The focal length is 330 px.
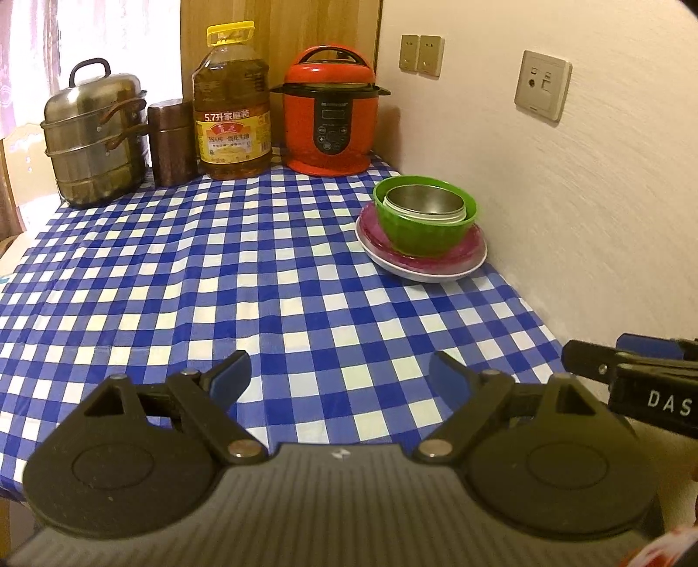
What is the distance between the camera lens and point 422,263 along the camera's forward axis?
0.419m

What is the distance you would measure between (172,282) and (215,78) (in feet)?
1.368

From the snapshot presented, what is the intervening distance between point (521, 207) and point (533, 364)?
224 millimetres

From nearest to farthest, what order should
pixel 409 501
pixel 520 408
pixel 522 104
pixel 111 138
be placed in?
pixel 409 501
pixel 520 408
pixel 522 104
pixel 111 138

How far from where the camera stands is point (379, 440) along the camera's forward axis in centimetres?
26.7

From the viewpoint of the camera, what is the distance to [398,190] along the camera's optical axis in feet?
1.537

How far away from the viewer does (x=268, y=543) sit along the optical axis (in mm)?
36

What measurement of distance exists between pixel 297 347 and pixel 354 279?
137 millimetres

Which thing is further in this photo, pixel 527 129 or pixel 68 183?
pixel 68 183

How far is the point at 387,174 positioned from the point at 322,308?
458mm

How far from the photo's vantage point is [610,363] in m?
0.122

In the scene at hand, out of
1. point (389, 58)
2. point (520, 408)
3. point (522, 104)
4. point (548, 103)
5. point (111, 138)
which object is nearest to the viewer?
point (520, 408)

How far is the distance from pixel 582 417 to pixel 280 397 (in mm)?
279

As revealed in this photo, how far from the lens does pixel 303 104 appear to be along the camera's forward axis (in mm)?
598

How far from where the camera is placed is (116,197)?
1.990 ft

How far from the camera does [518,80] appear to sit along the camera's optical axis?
13.77 inches

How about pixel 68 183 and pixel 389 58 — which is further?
pixel 389 58

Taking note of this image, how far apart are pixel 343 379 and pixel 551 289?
0.305 meters

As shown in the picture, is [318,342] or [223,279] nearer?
[318,342]

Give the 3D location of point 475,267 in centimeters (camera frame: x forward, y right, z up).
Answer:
(41.7, 18.3, 1.1)

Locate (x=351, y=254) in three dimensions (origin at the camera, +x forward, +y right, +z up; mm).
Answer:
(487, 16, 33)

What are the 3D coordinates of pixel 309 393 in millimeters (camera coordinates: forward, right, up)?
(304, -31, -115)

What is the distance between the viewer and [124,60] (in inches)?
42.17
